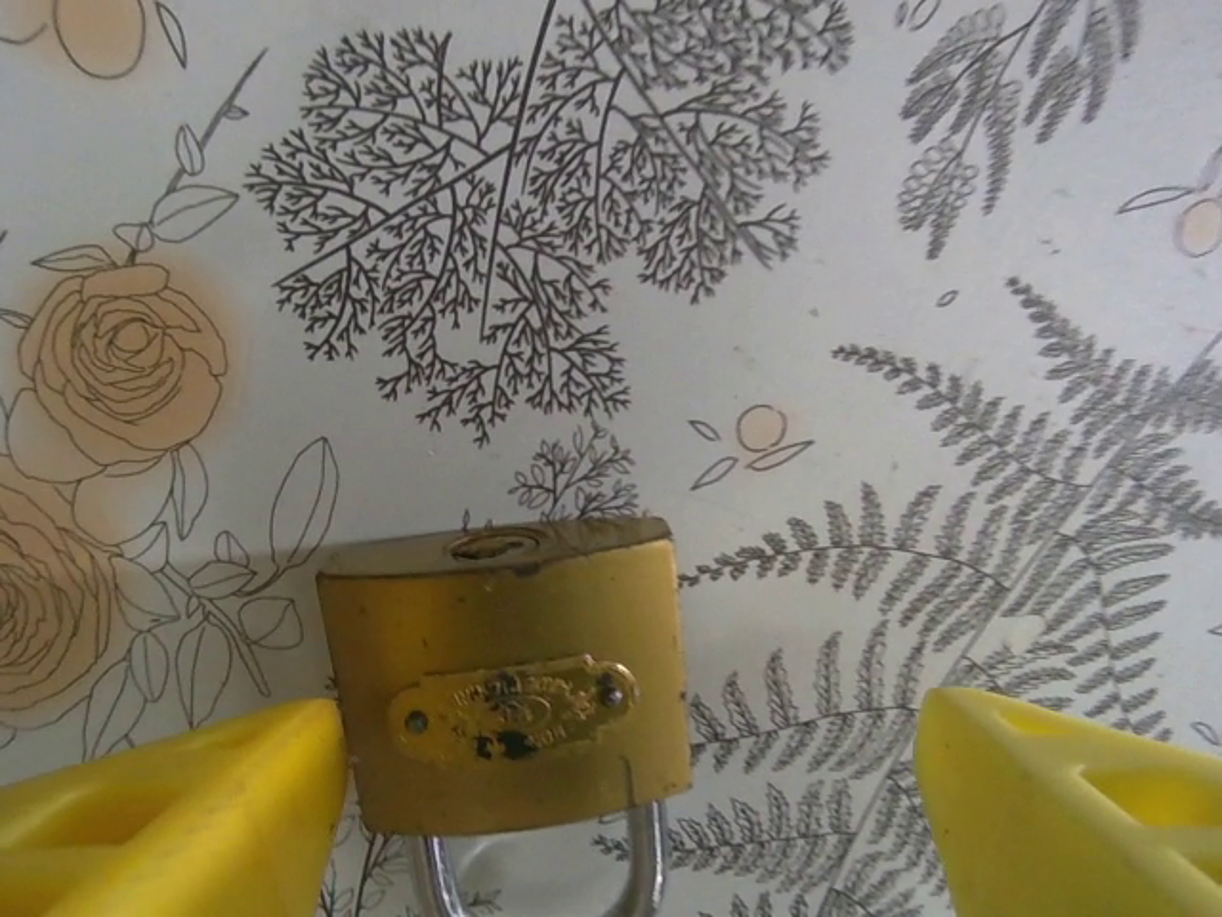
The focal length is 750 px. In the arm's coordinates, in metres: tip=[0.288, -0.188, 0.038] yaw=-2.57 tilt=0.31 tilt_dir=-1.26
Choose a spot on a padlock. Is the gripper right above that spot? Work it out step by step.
Padlock: at (506, 669)
Going straight down, the gripper lands at: (627, 707)
Gap right in the image ≈ -0.015 m
Gap up in the image ≈ 0.008 m
Image right, in the arm's axes = (cos(yaw), sin(yaw)) = (cos(-2.57), sin(-2.57)) = (-0.841, -0.541)
Image up, in the arm's axes = (-sin(yaw), cos(yaw)) = (0.541, -0.841)
Move = gap right · image right + gap up · image up = -0.015 · (-0.841, -0.541) + 0.008 · (0.541, -0.841) = (0.017, 0.001) m
Target = tip + move = (0.288, -0.188) + (0.017, 0.001) = (0.305, -0.187) m
Distance to move = √(0.017² + 0.001²) = 0.017 m
Lined up (within 0.02 m)? 0.017 < 0.02, so yes
